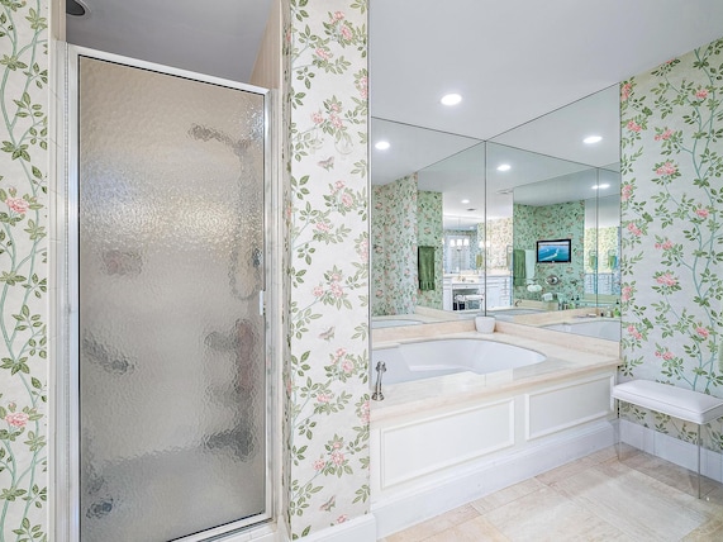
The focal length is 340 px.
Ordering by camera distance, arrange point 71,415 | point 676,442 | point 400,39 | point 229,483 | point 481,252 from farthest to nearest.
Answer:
1. point 481,252
2. point 676,442
3. point 400,39
4. point 229,483
5. point 71,415

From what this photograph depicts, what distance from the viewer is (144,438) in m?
1.30

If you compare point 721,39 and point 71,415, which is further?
point 721,39

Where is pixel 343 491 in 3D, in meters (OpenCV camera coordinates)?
(-0.08, 0.93, 1.44)

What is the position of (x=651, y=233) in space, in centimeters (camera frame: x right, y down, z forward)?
(188, -24, 227)

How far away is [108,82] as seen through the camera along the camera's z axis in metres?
1.25

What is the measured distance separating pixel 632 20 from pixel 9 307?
2874mm

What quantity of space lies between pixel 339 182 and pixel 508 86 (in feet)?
5.43

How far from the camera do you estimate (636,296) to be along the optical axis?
2.36 m

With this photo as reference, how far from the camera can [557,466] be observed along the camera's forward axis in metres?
2.12

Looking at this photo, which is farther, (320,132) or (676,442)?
(676,442)

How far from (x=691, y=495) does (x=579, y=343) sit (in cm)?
103

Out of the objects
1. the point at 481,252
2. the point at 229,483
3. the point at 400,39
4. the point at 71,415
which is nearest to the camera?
the point at 71,415

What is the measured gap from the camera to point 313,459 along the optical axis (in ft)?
4.49

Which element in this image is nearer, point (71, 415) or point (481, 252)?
point (71, 415)

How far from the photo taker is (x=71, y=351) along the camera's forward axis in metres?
1.19

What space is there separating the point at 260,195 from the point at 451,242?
2.16m

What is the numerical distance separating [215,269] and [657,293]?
2.65 metres

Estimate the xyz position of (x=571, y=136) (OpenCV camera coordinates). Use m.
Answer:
(1.69, -1.09, 2.80)

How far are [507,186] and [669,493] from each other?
246 cm

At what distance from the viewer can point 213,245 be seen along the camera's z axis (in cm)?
142

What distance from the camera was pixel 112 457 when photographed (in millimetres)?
1256

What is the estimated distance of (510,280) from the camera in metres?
3.30
